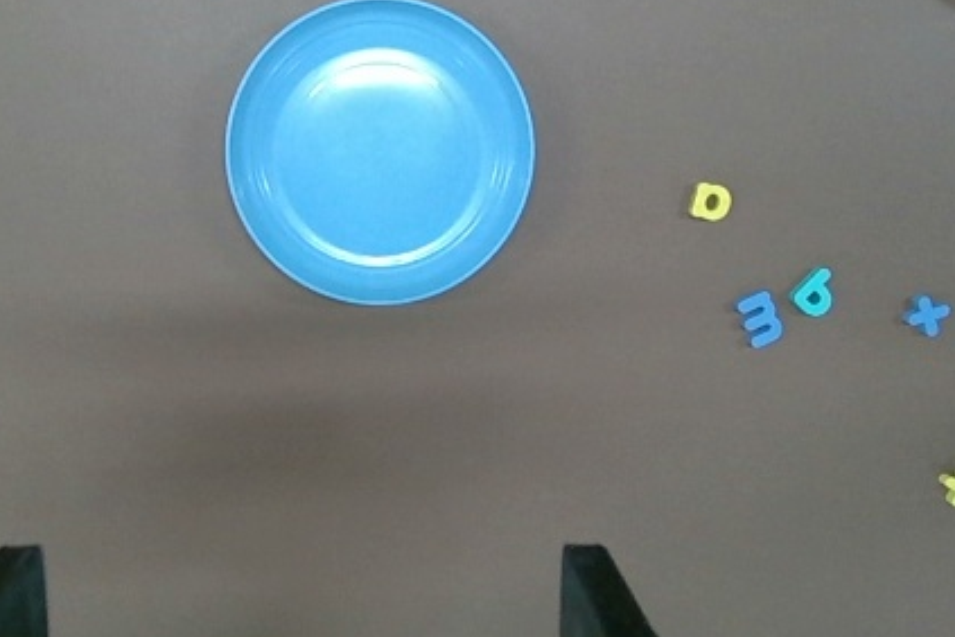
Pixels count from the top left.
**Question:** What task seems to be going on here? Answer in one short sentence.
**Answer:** A gripper seems to be set up to pick up or sort small items on a table, perhaps onto a dish.

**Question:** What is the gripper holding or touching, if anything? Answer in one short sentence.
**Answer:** The gripper is not holding or touching anything.

**Question:** Distance, please: fingertips to the blue plate at (380,152). Round it.
**Answer:** 43cm

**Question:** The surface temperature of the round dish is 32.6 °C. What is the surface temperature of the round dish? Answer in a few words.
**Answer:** 32.6 °C

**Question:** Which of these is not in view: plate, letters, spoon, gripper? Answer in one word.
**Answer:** Spoon

